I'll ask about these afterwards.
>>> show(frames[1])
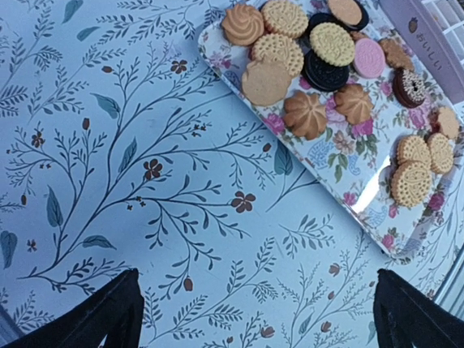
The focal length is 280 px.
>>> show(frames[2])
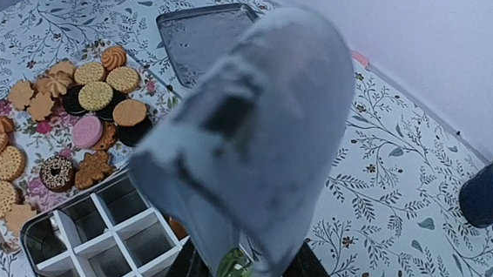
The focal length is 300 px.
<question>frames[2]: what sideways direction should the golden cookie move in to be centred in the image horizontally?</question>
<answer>right</answer>
